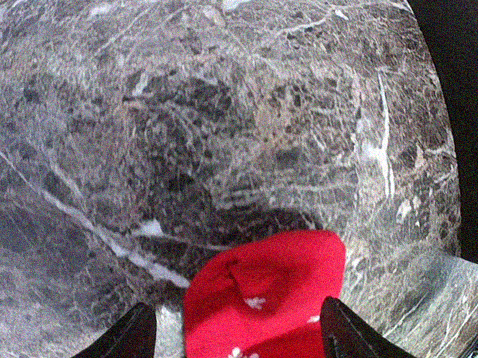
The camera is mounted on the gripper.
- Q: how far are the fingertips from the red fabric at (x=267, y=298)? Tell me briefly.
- Right now, the red fabric at (x=267, y=298) is 1.8 cm from the gripper tips.
